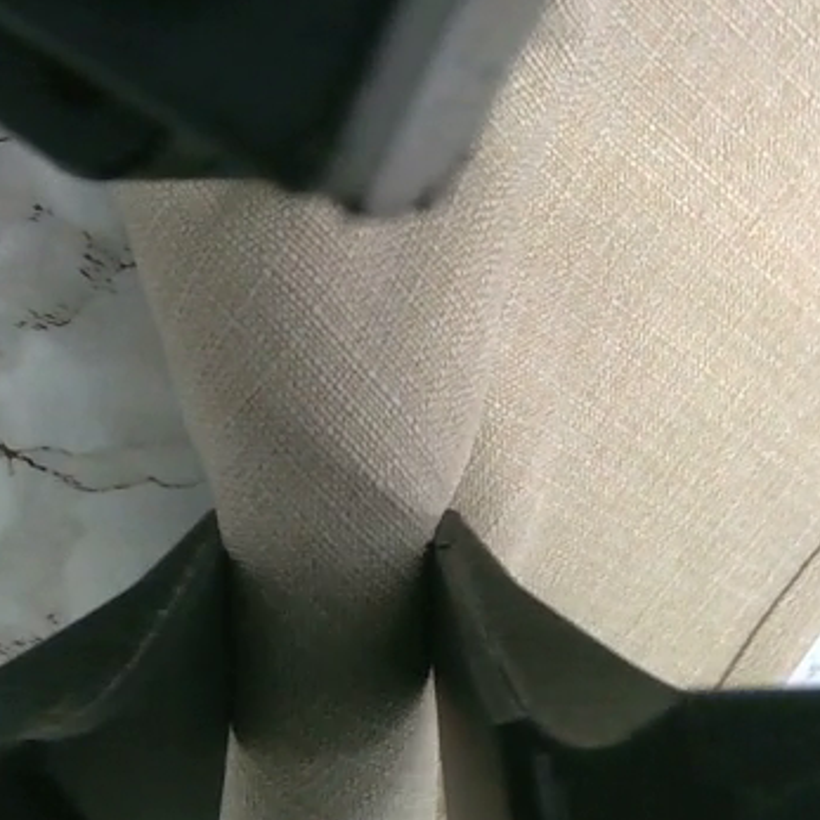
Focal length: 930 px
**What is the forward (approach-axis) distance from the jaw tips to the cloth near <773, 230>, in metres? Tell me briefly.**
The cloth near <773, 230> is 0.048 m ahead.

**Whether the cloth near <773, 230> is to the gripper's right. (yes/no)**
Yes

